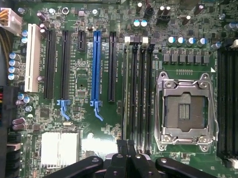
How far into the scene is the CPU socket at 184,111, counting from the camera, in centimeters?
about 18.9 cm
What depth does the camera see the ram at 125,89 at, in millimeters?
about 191 mm
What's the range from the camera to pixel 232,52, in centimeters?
about 18.8 cm
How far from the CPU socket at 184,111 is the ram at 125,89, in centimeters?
about 8.1 cm
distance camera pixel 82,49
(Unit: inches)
about 7.3 in
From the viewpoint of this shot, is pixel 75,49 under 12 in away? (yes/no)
yes
